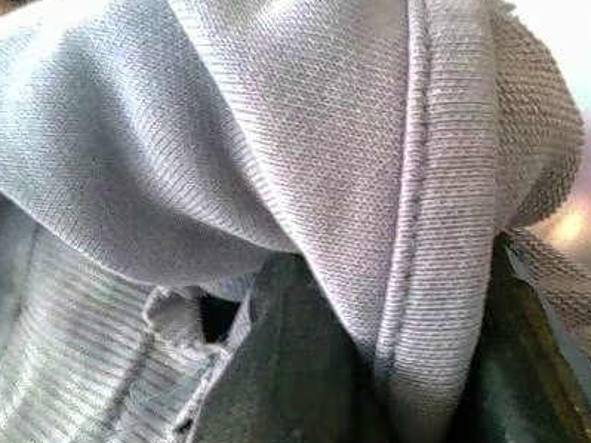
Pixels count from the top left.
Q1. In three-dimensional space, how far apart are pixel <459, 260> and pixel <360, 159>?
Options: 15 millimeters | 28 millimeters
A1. 15 millimeters

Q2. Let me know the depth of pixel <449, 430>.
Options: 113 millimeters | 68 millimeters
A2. 68 millimeters

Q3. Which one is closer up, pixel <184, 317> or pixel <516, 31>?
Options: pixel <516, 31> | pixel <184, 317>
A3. pixel <516, 31>

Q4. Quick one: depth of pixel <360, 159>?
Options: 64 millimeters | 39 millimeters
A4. 64 millimeters

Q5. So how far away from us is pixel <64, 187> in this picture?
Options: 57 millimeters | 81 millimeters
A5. 81 millimeters

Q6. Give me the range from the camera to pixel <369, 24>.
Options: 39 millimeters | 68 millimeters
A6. 68 millimeters

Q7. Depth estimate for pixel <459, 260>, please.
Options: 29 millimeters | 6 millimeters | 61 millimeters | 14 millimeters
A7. 61 millimeters

